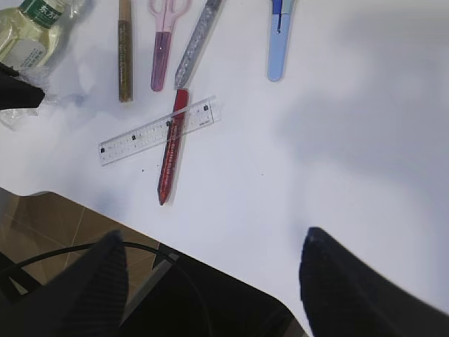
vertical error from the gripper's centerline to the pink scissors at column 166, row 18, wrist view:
5.2cm up
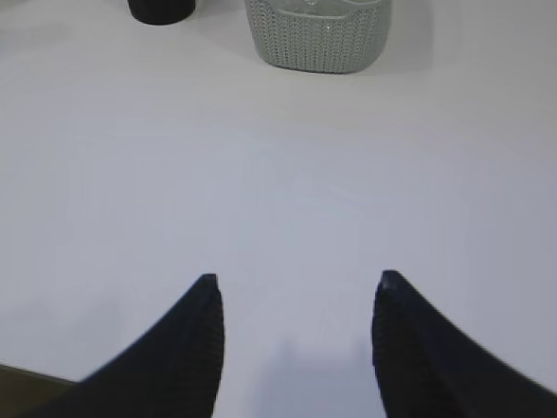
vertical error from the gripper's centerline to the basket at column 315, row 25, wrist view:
3.0cm up
